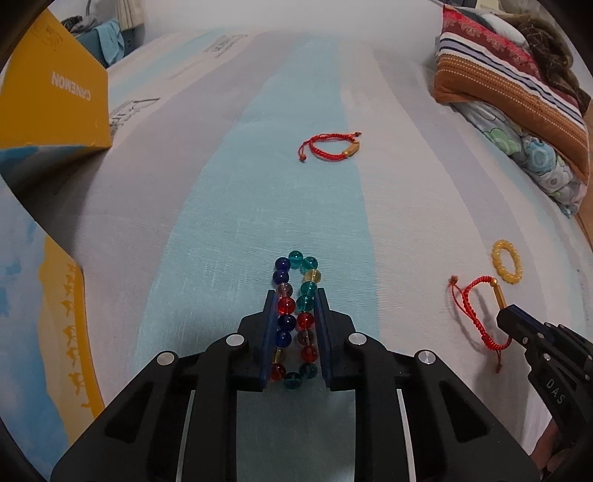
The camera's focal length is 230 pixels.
How far is pixel (344, 432) from where the picture was taken in cm? Reply in plain English. 9.8 cm, roughly.
Compute the depth of pixel (235, 126) in camera coordinates. Use cm. Reply in plain English. Around 24.5 cm.
Distance of pixel (235, 126) relative to pixel (150, 225) in cm? Reply in plain English. 16.4 cm or so.
From this vantage point, how far off is pixel (347, 276) in cm? Reply in plain English. Roughly 15.2 cm from the viewpoint.
Check which of pixel (155, 97) and pixel (150, 225) is farther from the camera. Reply in plain English. Pixel (155, 97) is farther.
In this picture, how far from the camera is pixel (346, 186) in cm? Reply in plain English. I'd estimate 20.3 cm.
